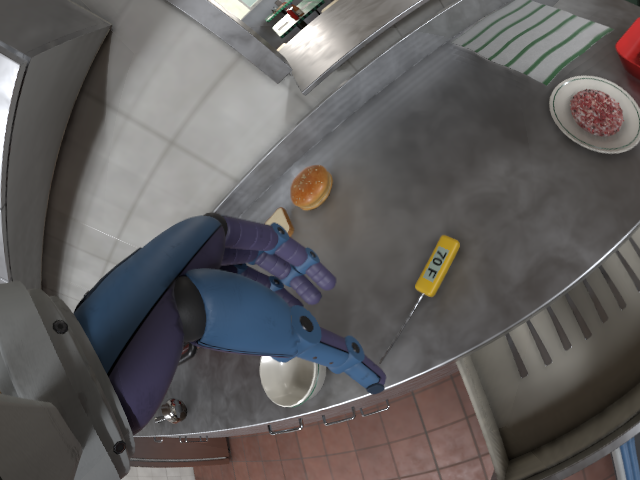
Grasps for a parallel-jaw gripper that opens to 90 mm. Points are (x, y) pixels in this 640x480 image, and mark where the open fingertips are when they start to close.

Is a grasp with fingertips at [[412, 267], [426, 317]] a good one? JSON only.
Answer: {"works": false, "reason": "slips"}

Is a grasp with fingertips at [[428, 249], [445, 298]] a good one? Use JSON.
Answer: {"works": true}

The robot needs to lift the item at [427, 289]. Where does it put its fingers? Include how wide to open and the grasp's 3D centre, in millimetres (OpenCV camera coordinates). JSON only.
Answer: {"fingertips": [[415, 267], [454, 287]], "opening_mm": 70, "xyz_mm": [164, 53, 370]}

